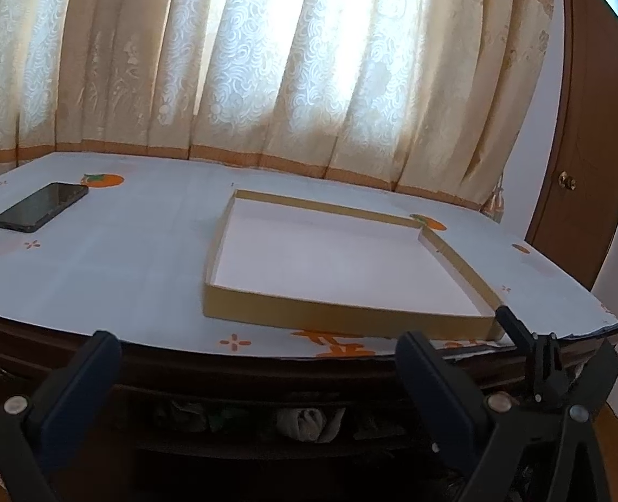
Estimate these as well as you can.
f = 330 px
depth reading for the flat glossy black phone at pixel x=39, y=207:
311mm
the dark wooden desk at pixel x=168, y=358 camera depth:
195mm
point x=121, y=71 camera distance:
526mm
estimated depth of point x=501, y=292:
405mm
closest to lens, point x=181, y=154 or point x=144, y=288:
point x=144, y=288
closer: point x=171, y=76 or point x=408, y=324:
point x=408, y=324
